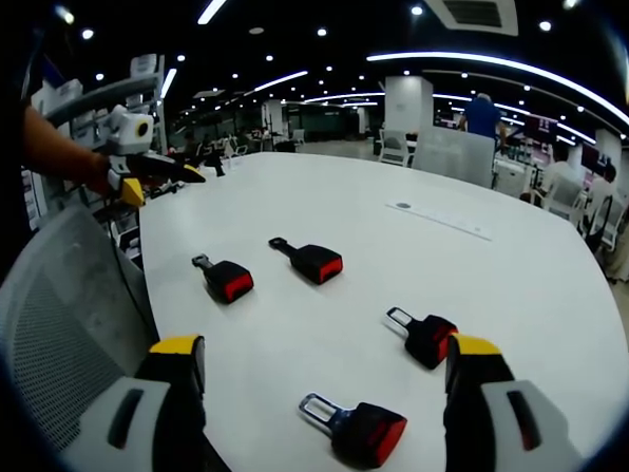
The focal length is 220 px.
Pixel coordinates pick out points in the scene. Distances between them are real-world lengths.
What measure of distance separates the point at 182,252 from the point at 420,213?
1.808 ft

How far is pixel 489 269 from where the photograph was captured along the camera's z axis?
0.979 ft

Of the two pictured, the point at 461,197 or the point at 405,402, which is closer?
the point at 405,402

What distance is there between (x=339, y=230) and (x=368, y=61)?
217.33 inches

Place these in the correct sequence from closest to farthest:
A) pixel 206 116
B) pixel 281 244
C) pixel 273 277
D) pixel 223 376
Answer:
pixel 223 376 → pixel 273 277 → pixel 281 244 → pixel 206 116

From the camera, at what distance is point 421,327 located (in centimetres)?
19.4

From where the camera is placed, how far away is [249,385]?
0.168 m

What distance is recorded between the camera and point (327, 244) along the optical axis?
0.398 metres

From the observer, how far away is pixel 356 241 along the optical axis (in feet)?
1.324

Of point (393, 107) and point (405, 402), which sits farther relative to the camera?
point (393, 107)

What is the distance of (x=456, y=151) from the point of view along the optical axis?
2.986 ft

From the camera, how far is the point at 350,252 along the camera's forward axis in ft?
1.215

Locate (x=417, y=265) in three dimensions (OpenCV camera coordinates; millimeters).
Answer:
(165, 47, 329)

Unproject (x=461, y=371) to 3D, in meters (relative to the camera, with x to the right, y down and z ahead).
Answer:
(0.063, 0.058, 0.067)

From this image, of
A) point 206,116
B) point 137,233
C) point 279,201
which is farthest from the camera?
point 206,116

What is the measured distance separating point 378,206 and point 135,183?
1.730 feet

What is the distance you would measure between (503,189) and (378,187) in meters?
2.294

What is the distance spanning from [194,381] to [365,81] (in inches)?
270.54

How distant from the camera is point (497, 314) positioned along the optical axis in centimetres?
21.3

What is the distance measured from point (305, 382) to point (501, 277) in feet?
1.151

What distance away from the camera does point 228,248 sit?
15.59 inches

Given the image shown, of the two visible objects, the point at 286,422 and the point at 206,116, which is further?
the point at 206,116

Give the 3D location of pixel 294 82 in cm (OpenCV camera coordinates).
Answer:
(-57.7, -450.8, 542.7)
